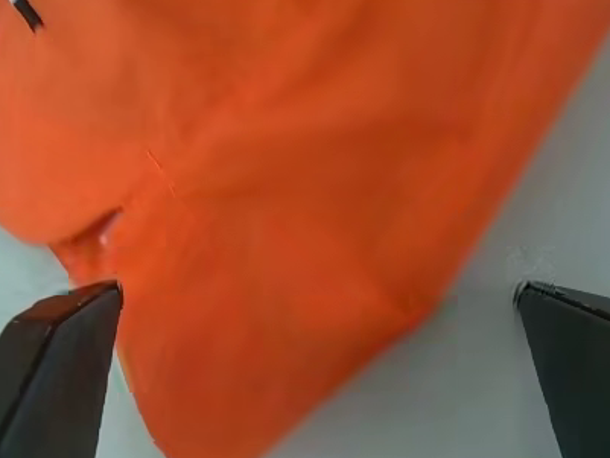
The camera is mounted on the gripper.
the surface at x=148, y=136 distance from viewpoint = 11.6 centimeters
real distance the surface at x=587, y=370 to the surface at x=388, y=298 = 3.0 centimeters
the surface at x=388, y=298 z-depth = 9.7 centimeters
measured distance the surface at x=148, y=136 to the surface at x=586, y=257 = 8.2 centimeters
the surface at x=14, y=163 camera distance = 12.7 centimeters
